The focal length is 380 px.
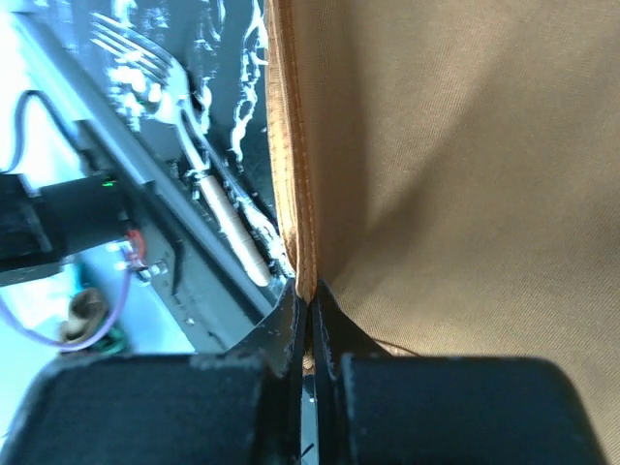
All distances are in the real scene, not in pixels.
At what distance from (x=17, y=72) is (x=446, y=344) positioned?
2.092 feet

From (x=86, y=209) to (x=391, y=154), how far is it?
288 millimetres

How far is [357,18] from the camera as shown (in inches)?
5.19

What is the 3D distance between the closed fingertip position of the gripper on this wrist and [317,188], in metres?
0.046

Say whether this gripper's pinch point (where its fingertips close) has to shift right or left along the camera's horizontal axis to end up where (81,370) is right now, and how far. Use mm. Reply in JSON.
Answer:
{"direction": "left", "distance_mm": 18}

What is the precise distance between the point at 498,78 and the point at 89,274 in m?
0.675

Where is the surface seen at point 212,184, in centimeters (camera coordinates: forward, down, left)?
(23.1, -3.2, 6.2)

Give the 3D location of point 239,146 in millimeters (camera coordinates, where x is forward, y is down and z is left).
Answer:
(209, -50, 41)

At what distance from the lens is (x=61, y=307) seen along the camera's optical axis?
28.07 inches

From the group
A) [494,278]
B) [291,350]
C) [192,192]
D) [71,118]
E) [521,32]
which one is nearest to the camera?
[291,350]

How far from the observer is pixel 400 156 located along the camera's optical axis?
0.137 metres

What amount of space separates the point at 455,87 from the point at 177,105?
6.98 inches

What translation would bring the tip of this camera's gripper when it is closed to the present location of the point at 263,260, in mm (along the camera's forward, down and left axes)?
(77, -5, 28)

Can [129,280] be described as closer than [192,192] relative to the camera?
No

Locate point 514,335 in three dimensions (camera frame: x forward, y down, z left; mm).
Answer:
(128, 34, -68)

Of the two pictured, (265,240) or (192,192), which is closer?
(265,240)

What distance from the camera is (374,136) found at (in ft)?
0.464

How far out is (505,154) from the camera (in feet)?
0.366

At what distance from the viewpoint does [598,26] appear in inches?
3.50

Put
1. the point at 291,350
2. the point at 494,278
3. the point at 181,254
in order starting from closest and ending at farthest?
the point at 291,350
the point at 494,278
the point at 181,254

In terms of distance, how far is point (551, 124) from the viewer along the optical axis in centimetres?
10.1

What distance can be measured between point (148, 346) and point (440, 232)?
1.549ft

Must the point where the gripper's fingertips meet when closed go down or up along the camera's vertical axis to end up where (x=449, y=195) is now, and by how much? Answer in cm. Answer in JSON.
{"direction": "up", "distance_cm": 3.3}

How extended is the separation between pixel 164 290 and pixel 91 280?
343 mm

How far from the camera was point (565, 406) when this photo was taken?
0.030m

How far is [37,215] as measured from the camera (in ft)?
0.960

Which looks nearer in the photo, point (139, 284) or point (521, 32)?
point (521, 32)
